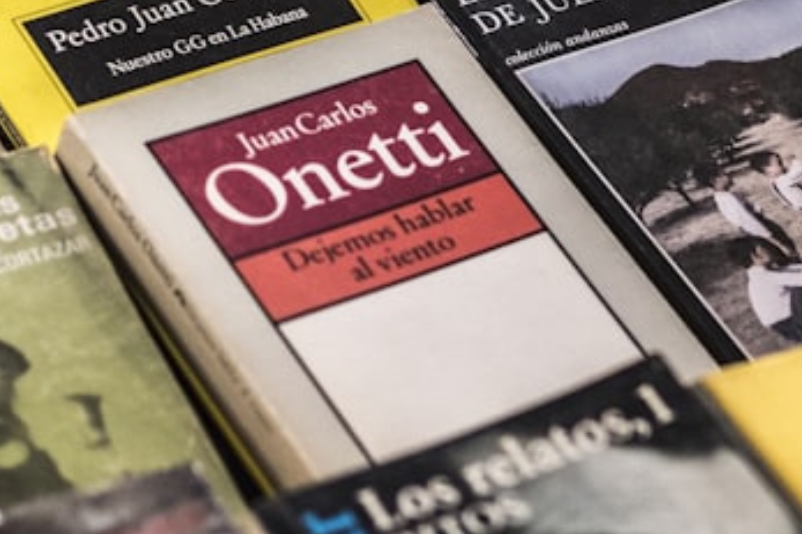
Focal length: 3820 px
Are the camera and the white book cover at <364, 248> separated by more than 20 in? (Y/N)
Y
Estimate depth: the book at <736, 75>. [inches]
about 48.4 in
Where along the depth axis is the point at <213, 139>, counting from the camera? [inches]
about 45.5 in
Please report the distance between the lens and the point at <176, 45>. [inches]
about 47.5 in
distance from the book at <736, 75> to the white book cover at <364, 248>? [inches]
about 6.0 in
Is the separation between the point at <313, 294> and the camera under 78 in? (Y/N)
Y
